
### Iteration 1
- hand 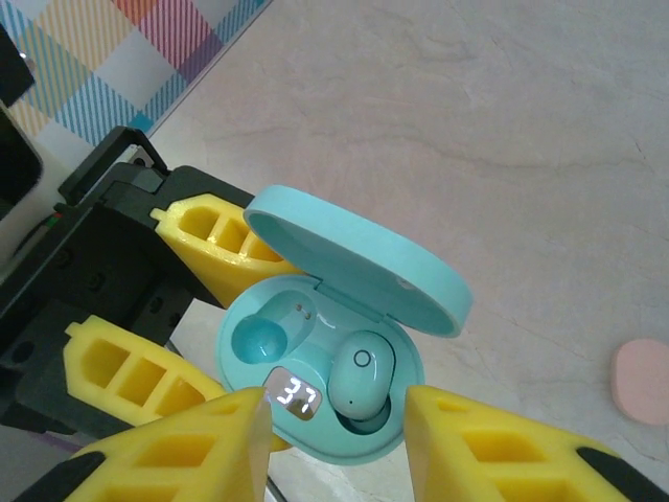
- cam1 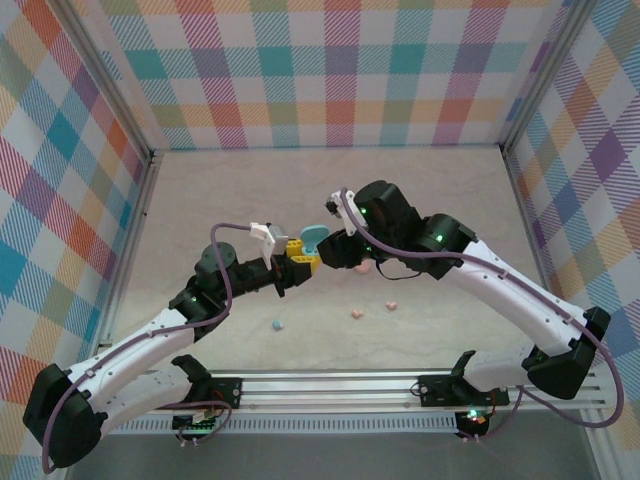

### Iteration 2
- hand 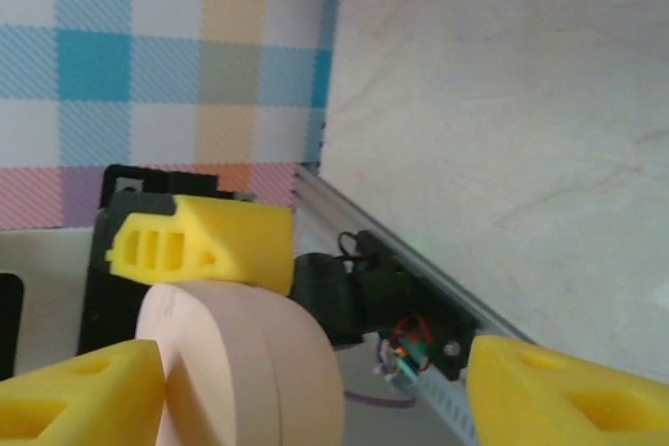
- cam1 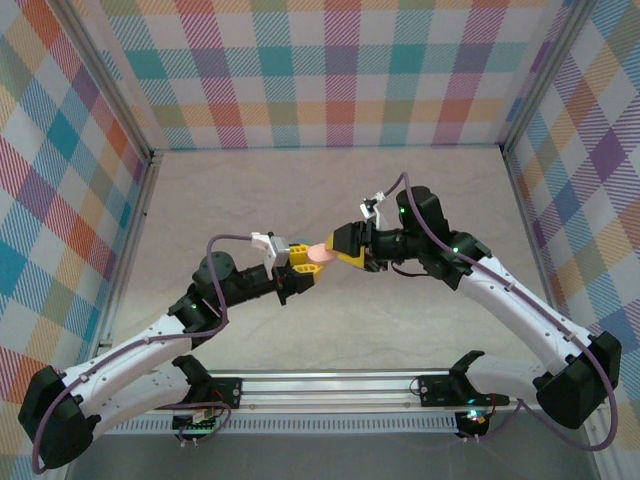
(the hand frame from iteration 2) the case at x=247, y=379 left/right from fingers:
left 11 mm
